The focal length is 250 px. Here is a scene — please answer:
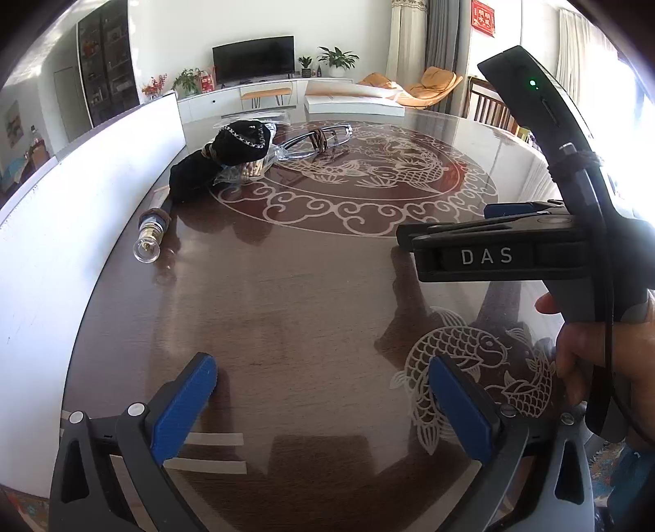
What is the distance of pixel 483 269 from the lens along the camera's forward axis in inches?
3.29

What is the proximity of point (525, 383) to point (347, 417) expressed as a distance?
10.8 centimetres

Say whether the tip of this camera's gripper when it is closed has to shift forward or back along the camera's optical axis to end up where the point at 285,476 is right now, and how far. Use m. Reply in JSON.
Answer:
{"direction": "back", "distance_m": 0.047}

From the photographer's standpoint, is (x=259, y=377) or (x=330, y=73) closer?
(x=259, y=377)

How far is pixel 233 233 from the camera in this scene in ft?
0.592

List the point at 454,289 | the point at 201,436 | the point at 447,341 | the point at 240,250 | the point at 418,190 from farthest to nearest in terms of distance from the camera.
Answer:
1. the point at 418,190
2. the point at 240,250
3. the point at 454,289
4. the point at 447,341
5. the point at 201,436

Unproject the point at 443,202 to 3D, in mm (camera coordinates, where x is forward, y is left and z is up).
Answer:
(212, -117, 78)

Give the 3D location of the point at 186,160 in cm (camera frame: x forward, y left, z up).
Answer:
(19.0, 12.5, 11.5)

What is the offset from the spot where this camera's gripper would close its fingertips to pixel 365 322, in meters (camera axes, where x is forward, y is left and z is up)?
(0.003, -0.024, 0.014)

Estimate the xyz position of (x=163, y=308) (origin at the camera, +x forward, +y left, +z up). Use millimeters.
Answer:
(138, 99, -15)

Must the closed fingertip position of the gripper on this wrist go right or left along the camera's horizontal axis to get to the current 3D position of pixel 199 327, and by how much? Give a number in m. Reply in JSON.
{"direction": "left", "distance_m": 0.069}

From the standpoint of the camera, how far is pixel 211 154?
0.187m

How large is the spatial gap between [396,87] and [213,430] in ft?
7.015

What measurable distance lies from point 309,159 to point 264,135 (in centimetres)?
8.0

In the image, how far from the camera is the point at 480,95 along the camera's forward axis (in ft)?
4.822

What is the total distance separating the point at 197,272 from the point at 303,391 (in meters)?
0.105

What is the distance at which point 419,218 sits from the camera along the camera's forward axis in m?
0.193

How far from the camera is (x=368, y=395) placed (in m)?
0.108

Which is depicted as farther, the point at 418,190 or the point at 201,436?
the point at 418,190

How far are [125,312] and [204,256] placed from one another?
7.2 centimetres

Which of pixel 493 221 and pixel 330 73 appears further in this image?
pixel 330 73

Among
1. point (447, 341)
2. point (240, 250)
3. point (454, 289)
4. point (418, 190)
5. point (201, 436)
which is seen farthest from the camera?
point (418, 190)

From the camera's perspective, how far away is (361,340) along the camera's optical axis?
0.127 m

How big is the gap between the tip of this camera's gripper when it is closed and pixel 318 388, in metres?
0.024

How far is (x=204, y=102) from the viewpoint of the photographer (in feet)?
6.574

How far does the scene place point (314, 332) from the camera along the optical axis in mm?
130

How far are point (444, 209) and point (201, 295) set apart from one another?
0.211m
